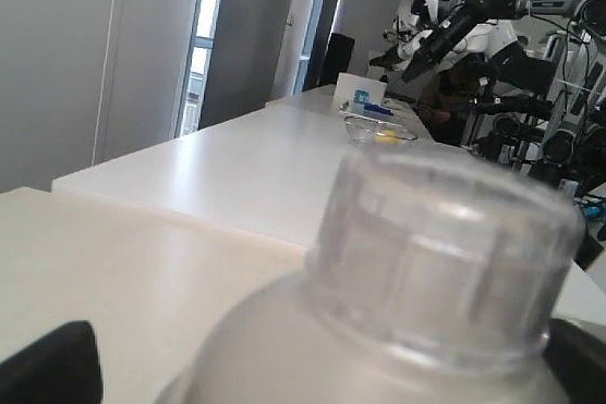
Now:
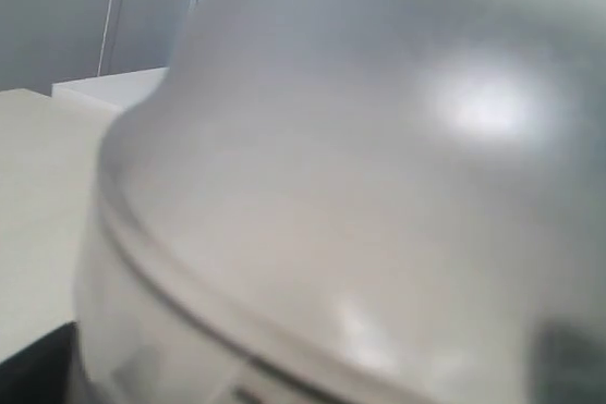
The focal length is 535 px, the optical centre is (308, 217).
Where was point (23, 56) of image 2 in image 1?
[22, 137]
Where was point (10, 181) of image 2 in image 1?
[16, 293]
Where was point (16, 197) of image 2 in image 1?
[23, 310]
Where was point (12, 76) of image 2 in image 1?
[12, 158]
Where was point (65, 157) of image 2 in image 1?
[67, 258]
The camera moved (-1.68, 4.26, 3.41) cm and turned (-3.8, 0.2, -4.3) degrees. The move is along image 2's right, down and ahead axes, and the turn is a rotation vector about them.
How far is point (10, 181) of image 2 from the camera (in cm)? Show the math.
Match in image 1: (16, 293)
Lens distortion: small
Corrected for the turn = (16, 293) rotated by (3.8, -0.2, 4.3) degrees = (12, 235)
Shift in y = 235 - 181 = 54 px
Pixels from centre = 235 - 217 = 18 px
Depth = (focal length * move down - pixels from centre * move ahead) / shift = (535 * 4.26 - 18 * 3.41) / 54 = (2279.1 - 61.38) / 54 = 2217.72 / 54 = 41.1 cm
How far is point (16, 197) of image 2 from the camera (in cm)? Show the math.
Match in image 1: (23, 310)
Lens distortion: small
Corrected for the turn = (23, 310) rotated by (3.8, -0.2, 4.3) degrees = (18, 253)
Shift in y = 253 - 197 = 56 px
Pixels from centre = 253 - 217 = 36 px
Depth = (focal length * move down - pixels from centre * move ahead) / shift = (535 * 4.26 - 36 * 3.41) / 56 = (2279.1 - 122.76) / 56 = 2156.34 / 56 = 38.5 cm
